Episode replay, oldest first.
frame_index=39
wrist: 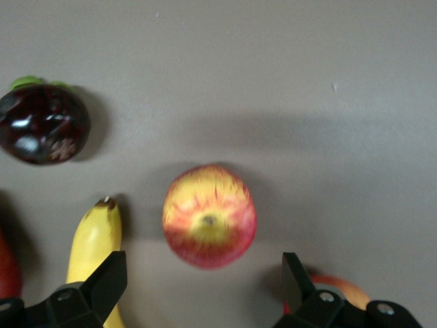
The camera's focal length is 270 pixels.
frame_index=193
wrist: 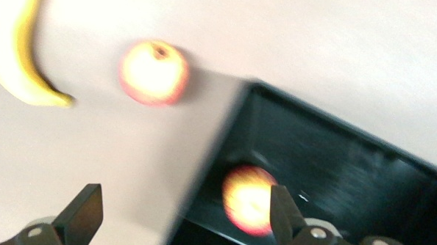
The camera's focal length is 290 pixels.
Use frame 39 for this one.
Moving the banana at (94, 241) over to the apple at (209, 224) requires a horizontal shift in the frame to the right.
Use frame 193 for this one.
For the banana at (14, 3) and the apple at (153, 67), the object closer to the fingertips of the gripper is the apple.
